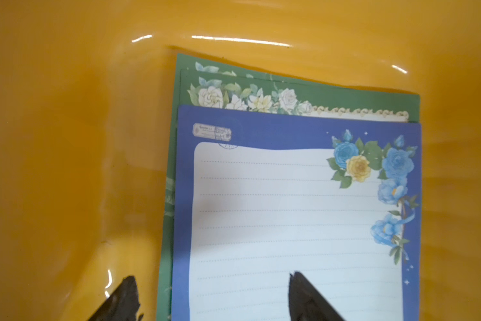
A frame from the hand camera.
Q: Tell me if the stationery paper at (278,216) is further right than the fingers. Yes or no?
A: yes
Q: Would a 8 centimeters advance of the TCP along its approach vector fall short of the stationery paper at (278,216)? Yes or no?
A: no
